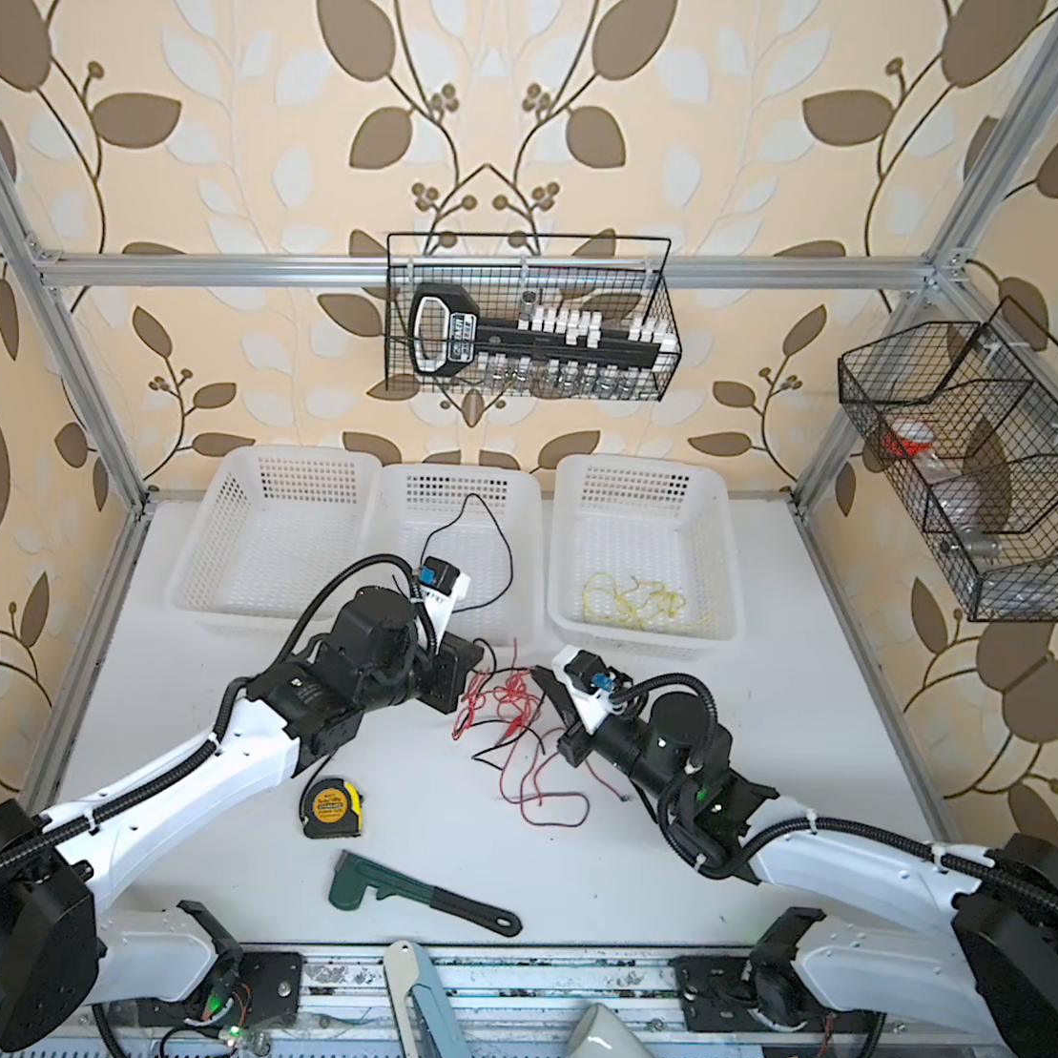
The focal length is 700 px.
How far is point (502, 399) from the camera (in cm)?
111.1
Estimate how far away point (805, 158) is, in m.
0.835
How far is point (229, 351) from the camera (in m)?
1.042
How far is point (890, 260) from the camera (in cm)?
92.3
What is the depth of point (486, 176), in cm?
85.5
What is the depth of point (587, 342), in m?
0.833
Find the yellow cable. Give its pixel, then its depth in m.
(646, 605), 1.058 m
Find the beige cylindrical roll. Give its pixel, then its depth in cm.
(597, 1047), 67.2 cm
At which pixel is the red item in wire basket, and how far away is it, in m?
(893, 441), 0.833 m
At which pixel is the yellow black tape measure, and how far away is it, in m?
(335, 808), 0.852 m
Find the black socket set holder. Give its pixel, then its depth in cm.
(448, 331), 85.3 cm
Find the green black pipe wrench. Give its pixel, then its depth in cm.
(355, 874), 81.9 cm
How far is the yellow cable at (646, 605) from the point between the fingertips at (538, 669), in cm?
33.1
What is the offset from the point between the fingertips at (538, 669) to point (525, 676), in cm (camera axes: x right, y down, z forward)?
-1.3, 1.1, 1.4
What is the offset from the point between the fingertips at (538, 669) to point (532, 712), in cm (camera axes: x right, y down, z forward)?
0.4, 6.4, 7.0
